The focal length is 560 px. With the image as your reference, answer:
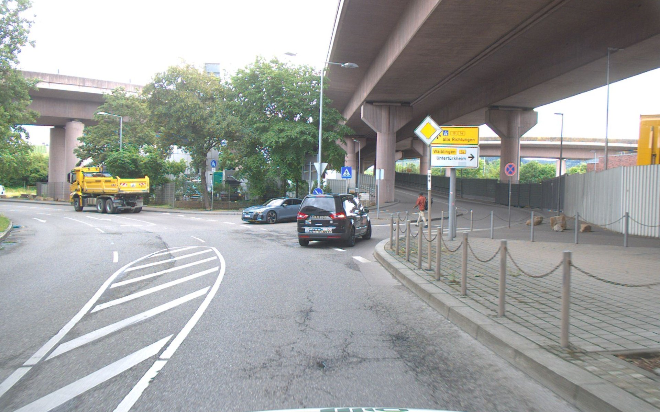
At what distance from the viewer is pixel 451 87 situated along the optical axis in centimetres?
6421

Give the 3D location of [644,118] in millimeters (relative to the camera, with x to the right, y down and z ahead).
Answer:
(12540, -3251, 22515)

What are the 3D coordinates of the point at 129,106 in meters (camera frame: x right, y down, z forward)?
(-20.95, -9.34, 56.58)

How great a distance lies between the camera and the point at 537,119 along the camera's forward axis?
59.7m

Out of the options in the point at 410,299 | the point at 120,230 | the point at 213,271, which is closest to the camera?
the point at 410,299

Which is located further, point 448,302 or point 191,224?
point 191,224

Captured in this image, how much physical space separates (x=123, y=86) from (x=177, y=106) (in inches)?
969

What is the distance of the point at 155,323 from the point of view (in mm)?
7223

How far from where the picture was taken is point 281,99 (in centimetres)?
4463

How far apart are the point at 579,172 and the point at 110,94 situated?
5173 centimetres

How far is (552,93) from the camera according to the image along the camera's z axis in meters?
50.7

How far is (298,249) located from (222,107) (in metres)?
29.8

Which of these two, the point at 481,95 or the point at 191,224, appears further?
the point at 481,95

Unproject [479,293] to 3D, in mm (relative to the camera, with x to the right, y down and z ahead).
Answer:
(2163, 1304, 8323)

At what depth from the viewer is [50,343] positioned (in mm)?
6196

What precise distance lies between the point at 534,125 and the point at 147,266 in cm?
5372

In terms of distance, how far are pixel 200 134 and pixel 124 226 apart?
669 inches

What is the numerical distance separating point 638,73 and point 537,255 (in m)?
35.0

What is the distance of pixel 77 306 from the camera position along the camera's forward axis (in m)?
8.46

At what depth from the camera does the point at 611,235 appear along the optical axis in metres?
21.1

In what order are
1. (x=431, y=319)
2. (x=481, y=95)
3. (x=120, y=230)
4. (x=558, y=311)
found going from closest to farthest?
(x=558, y=311) < (x=431, y=319) < (x=120, y=230) < (x=481, y=95)

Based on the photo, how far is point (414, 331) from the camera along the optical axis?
22.4 feet

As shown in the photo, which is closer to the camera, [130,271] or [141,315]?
[141,315]
